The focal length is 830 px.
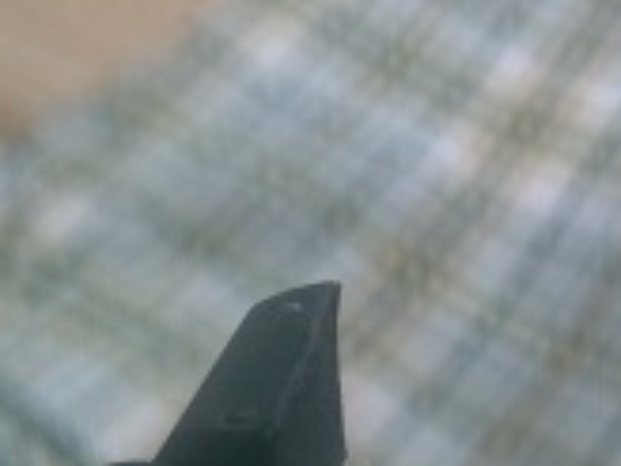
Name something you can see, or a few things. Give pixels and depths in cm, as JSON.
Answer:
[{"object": "blurred cloth", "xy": [482, 221], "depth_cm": 17.3}]

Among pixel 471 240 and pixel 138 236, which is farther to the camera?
pixel 138 236

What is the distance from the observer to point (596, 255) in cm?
15.7

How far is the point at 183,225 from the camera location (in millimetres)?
194

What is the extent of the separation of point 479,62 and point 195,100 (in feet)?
0.244

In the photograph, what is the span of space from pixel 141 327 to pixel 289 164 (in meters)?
0.053

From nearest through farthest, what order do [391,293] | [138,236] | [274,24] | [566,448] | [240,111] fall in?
[566,448], [391,293], [138,236], [240,111], [274,24]

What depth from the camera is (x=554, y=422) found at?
141mm

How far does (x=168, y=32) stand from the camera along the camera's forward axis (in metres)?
0.255

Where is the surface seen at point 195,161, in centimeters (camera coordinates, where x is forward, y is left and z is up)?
(20.6, 2.6, 1.7)

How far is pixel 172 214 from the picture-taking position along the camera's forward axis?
196 mm

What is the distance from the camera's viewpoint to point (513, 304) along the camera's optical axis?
0.156 m

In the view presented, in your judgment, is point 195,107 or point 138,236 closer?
point 138,236

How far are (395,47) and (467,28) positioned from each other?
0.021 meters

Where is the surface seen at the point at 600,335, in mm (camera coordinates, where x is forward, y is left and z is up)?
(147, -54, -19)

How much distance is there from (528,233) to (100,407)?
0.299 feet

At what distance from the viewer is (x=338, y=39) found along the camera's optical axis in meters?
0.235

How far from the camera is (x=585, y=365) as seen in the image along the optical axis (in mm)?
145
